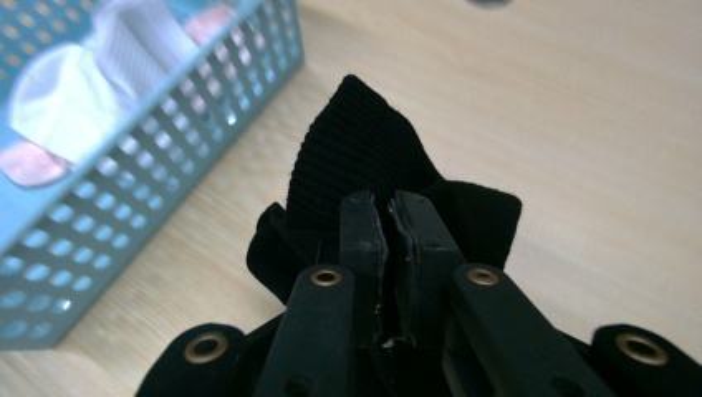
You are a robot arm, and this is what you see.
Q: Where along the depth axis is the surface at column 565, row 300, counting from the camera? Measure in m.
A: 0.210
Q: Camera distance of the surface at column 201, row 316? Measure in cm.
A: 21.8
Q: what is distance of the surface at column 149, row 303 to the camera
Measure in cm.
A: 22.3
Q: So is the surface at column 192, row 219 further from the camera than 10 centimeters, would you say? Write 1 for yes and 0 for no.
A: 1
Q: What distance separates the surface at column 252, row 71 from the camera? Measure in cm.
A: 24.5
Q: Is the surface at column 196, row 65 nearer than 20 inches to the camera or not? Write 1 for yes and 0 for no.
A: 1
